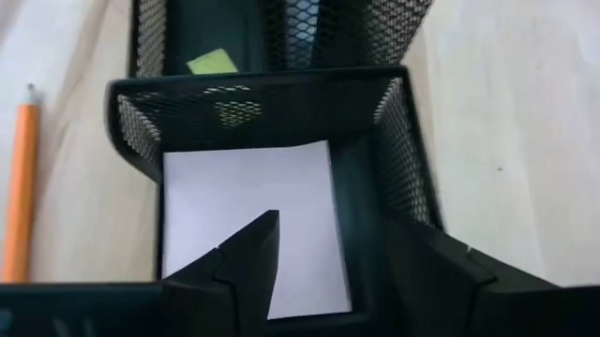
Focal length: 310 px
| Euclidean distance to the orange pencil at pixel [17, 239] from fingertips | 13cm. |
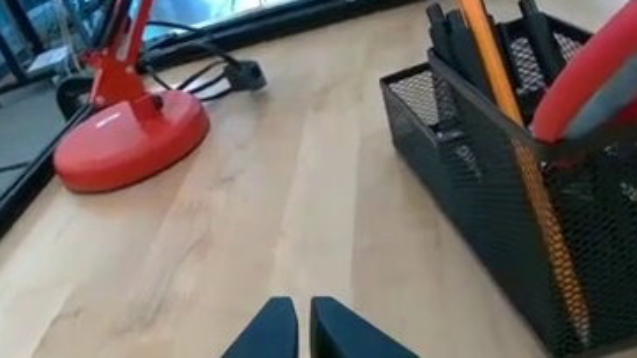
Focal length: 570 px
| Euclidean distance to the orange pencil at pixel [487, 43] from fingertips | 16cm. |
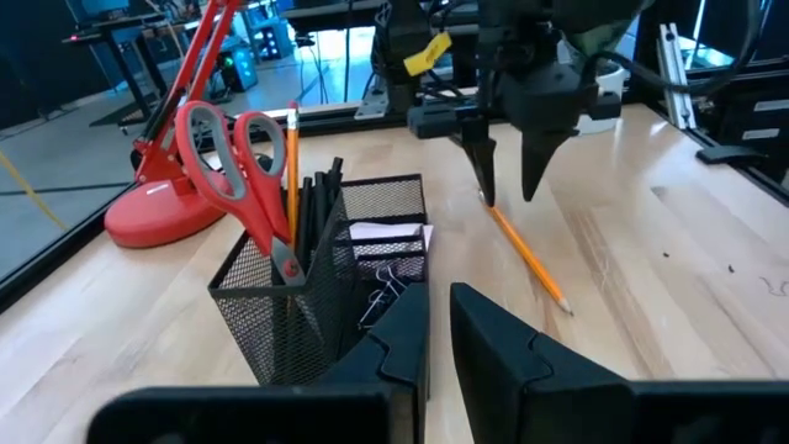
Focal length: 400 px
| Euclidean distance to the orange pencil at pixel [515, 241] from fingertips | 26cm. |
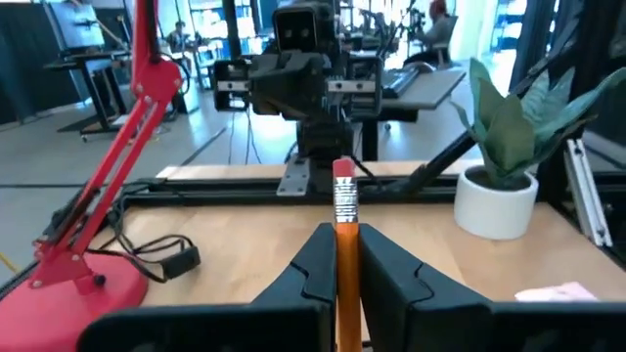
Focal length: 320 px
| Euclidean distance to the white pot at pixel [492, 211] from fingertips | 37cm. |
